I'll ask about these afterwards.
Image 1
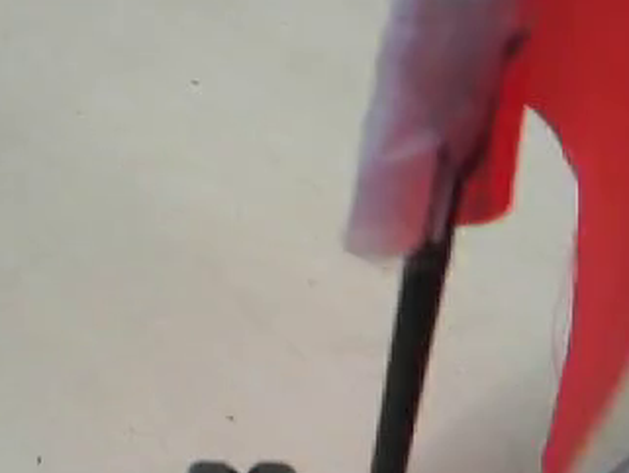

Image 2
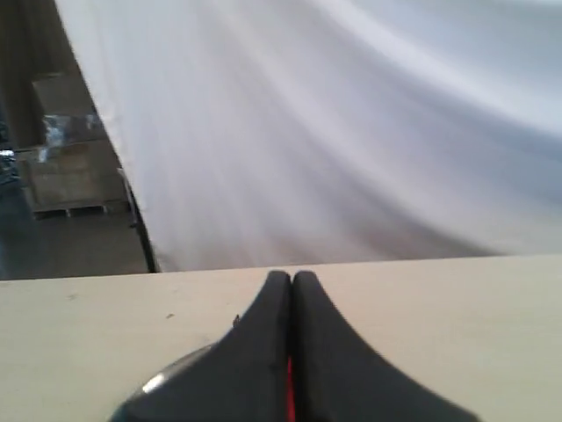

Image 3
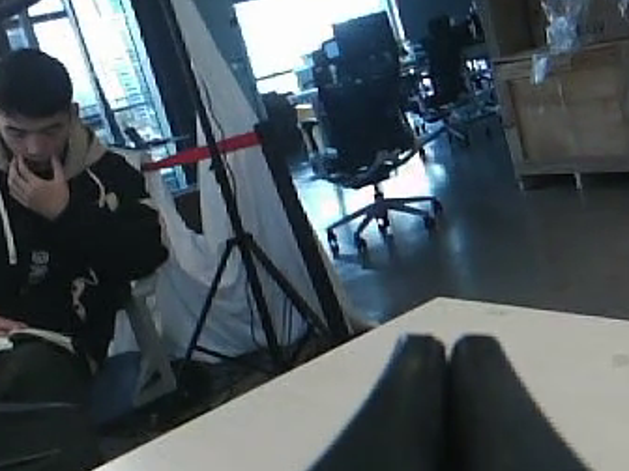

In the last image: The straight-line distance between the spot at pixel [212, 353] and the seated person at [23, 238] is 33.0 in.
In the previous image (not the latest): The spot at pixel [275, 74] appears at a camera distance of 34.6 in.
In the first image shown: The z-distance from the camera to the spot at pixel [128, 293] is 12.0 in.
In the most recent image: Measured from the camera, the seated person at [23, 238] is 84.8 in away.
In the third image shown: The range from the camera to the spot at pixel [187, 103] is 90.4 in.
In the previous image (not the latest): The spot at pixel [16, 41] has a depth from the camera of 143.9 in.
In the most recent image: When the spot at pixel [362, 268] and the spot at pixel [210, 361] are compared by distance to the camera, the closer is the spot at pixel [210, 361].
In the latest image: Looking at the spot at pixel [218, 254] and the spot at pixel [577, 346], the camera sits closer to the spot at pixel [577, 346].
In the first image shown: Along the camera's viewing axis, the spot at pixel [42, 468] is 10.2 in out.
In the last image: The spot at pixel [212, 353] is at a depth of 111.6 in.
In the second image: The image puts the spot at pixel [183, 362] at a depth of 20.3 in.
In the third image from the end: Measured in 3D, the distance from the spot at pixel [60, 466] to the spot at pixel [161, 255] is 3.3 in.
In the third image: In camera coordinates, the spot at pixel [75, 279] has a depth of 88.6 in.
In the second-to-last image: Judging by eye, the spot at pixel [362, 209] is 36.4 in from the camera.
